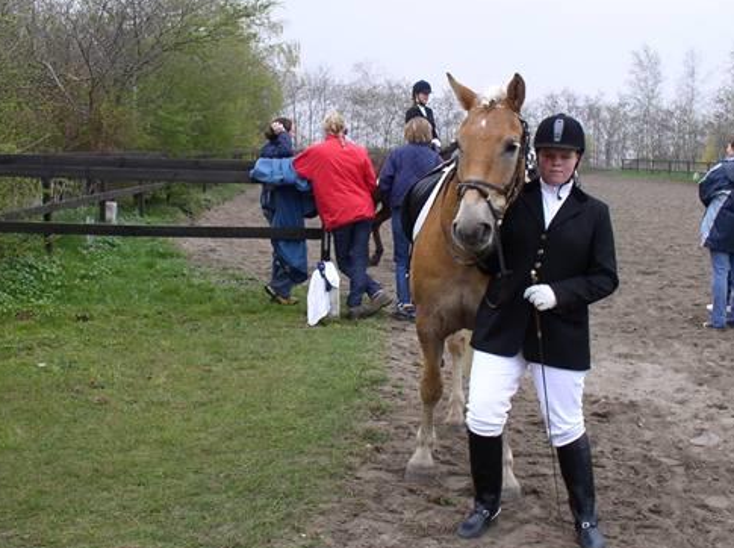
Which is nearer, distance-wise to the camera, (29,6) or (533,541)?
(533,541)

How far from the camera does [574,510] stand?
4.07 m

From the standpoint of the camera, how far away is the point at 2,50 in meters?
10.9

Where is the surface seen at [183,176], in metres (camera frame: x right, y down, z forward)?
(-1.91, -1.02, 9.31)

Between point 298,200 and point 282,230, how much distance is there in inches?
18.5

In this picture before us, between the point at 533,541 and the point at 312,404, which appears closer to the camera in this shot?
the point at 533,541

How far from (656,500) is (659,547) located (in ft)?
1.95

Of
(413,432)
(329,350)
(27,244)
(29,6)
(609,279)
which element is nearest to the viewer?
(609,279)

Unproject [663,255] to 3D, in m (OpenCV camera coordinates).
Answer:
(4.74, -0.30, 14.20)

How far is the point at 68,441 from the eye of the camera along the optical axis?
5143 mm

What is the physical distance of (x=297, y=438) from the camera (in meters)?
5.26

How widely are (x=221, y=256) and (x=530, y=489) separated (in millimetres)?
8955

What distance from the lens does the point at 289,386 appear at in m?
6.33

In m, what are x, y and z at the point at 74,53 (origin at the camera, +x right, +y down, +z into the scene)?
(-6.65, -5.02, 20.25)

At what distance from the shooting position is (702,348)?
26.2ft

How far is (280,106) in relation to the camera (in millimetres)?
33123

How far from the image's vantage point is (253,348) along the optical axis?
745 centimetres

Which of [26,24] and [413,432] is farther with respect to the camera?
[26,24]

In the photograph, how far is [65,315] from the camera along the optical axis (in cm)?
839

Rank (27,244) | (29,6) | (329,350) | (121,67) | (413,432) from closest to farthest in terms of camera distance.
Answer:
(413,432)
(329,350)
(27,244)
(29,6)
(121,67)

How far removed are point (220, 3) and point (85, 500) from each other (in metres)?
19.8

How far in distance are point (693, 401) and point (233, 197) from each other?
22.0m

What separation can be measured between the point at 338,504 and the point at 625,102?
6484cm
